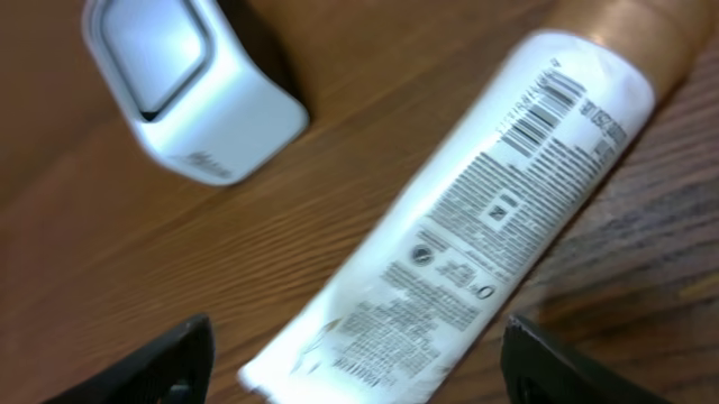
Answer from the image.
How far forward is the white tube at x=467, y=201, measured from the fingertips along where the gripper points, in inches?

2.2 in forward.

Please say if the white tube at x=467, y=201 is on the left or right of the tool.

Pretty sure it's right.

